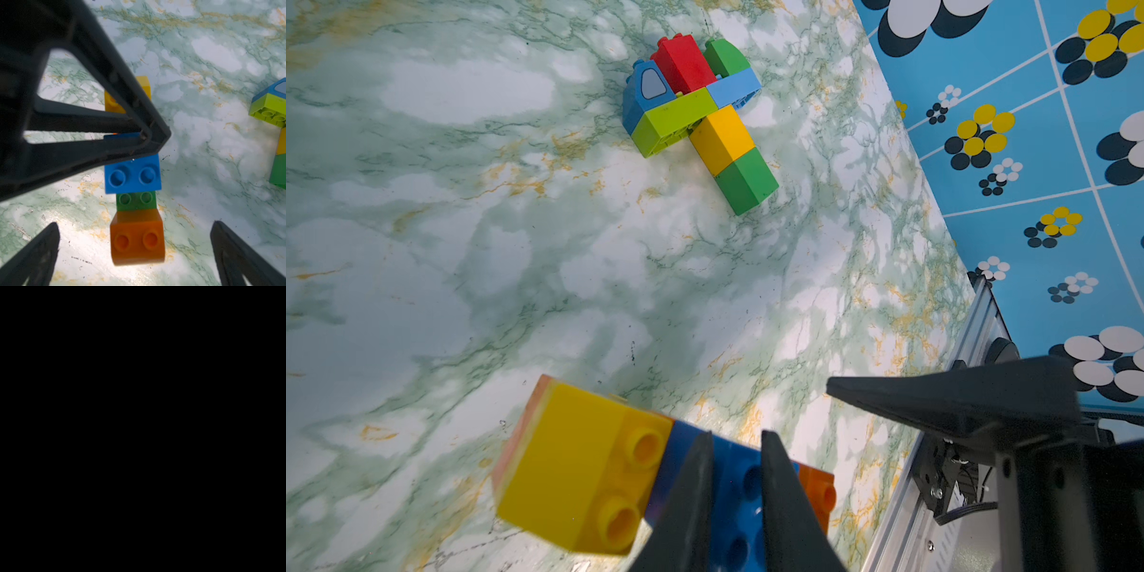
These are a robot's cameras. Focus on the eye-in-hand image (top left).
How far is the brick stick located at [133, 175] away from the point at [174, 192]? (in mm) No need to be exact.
Roughly 146 mm.

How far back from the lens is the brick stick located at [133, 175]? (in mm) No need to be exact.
I'd estimate 87 mm.

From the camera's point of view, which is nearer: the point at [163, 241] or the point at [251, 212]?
the point at [163, 241]

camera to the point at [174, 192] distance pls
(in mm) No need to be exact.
About 218 mm from the camera.

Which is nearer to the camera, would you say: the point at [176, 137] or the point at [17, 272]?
the point at [17, 272]

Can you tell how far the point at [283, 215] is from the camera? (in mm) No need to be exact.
It's roughly 220 mm from the lens.

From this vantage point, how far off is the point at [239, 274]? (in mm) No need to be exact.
81 mm from the camera.

